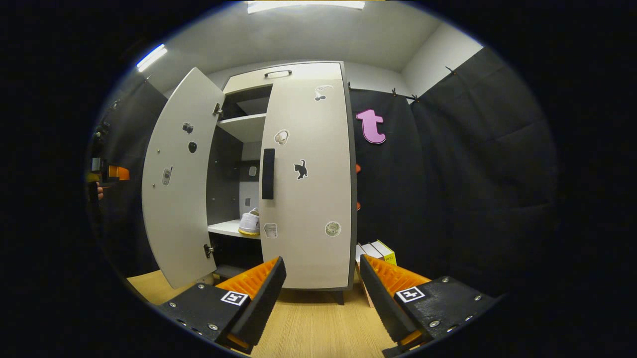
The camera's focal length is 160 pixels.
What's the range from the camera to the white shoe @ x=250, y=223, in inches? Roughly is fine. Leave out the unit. 17
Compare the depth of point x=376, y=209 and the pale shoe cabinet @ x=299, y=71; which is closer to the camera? pale shoe cabinet @ x=299, y=71
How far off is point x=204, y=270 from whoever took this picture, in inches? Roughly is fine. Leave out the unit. 14
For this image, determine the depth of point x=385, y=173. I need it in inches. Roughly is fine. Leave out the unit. 34
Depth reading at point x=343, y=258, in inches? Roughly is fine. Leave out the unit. 16
